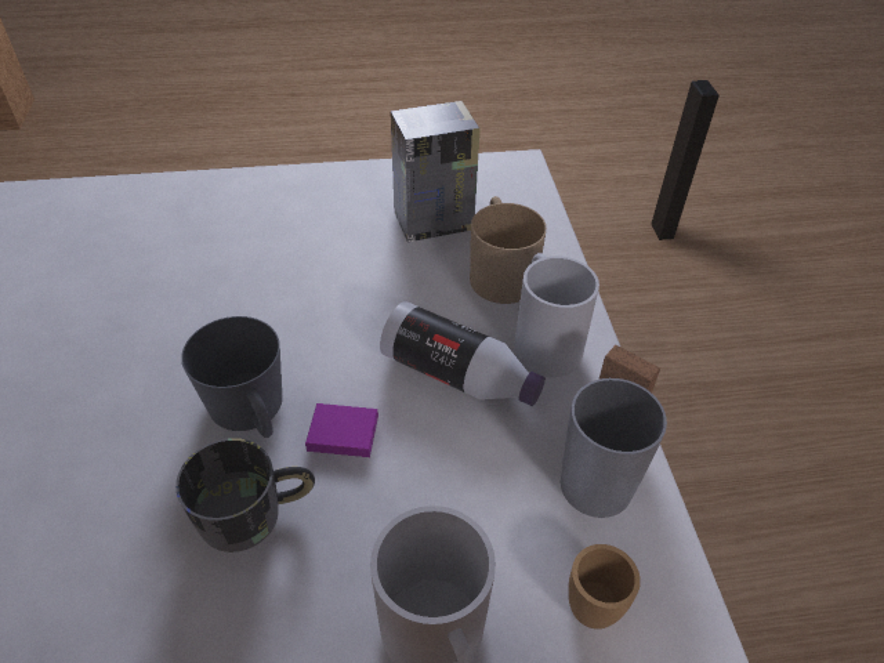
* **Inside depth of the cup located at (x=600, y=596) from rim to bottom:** 1.8 in
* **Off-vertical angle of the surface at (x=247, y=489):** 90 degrees
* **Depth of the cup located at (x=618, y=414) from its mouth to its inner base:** 4.0 in
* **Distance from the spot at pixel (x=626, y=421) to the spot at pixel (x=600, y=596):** 5.6 in
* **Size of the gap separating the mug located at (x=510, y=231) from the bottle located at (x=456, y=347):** 3.2 in
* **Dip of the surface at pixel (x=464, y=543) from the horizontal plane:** 89 degrees
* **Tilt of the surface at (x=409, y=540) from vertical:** 1 degree
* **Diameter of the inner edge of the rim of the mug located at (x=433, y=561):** 2.9 in
